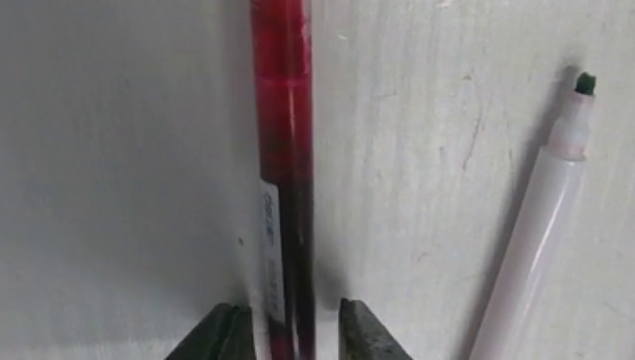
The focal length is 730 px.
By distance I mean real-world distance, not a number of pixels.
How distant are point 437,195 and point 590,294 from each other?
0.05 meters

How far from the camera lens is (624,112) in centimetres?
14.4

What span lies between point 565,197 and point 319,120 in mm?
52

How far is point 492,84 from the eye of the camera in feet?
0.45

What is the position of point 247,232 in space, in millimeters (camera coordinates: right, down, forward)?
(-14, 10, 142)

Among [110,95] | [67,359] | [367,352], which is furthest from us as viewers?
[67,359]

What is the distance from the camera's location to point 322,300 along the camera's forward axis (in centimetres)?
15.1

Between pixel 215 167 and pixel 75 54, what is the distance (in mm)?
32

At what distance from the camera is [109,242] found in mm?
138

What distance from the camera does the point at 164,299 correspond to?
145 millimetres

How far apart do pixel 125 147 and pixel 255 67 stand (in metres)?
0.03

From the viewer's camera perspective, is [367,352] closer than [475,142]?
Yes

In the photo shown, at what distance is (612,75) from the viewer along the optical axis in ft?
0.46

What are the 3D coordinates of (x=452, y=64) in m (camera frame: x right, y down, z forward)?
(0.024, -0.021, 0.133)

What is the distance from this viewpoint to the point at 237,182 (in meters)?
0.14

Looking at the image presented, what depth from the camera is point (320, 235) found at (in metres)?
0.14

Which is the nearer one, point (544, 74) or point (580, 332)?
point (544, 74)

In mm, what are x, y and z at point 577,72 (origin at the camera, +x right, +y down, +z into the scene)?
(49, -20, 138)

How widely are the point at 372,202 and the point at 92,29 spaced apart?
0.06m

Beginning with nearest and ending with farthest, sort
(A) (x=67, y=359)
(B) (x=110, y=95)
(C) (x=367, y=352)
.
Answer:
(C) (x=367, y=352), (B) (x=110, y=95), (A) (x=67, y=359)

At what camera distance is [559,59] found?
0.447 ft

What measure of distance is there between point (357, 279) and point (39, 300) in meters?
0.06

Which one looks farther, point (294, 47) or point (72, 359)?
point (72, 359)
